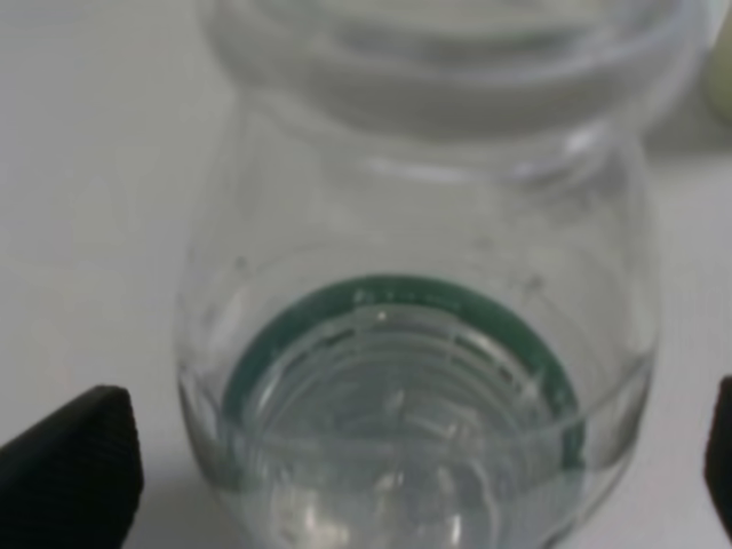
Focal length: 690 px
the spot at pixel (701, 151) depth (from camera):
20.2 centimetres
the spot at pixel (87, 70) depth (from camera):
20.0 centimetres
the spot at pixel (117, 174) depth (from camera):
17.1 centimetres
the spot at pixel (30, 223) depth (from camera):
16.0 centimetres
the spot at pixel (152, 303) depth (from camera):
14.7 centimetres
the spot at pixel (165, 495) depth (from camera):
12.3 centimetres
